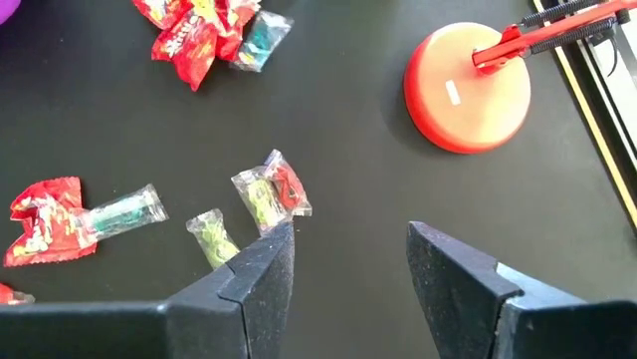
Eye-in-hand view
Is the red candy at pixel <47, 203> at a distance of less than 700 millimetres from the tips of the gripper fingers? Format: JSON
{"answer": true}

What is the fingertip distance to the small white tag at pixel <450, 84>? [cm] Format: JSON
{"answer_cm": 29.8}

